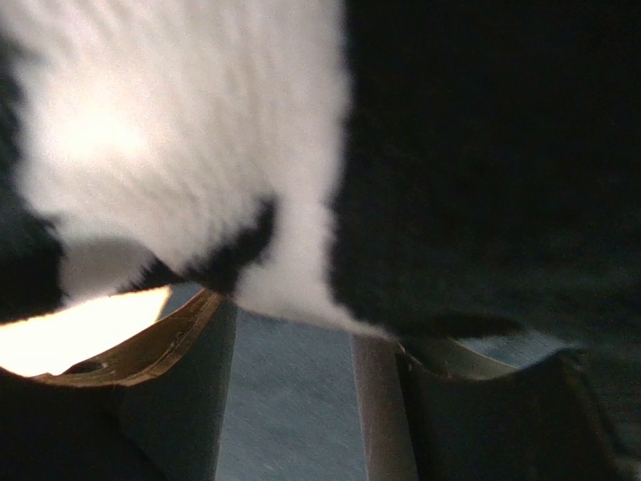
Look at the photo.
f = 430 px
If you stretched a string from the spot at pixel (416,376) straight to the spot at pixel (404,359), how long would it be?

1.1 centimeters

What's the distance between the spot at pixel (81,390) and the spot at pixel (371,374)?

7.1 centimeters

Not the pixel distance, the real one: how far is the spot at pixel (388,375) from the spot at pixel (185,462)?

4.3 centimeters

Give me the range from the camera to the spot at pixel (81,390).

4.3 centimeters

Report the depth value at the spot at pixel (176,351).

8.3 centimeters

